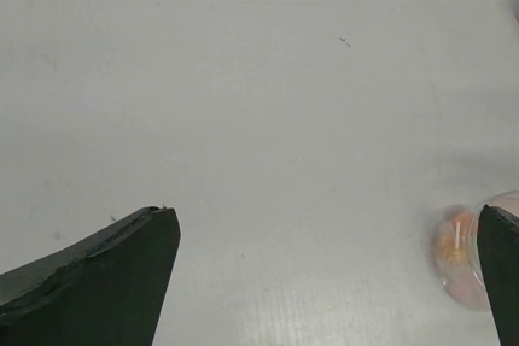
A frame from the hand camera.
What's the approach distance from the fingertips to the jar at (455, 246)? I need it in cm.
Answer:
12.9 centimetres forward.
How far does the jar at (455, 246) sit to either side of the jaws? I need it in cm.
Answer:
Maybe 10.0 centimetres to the right.
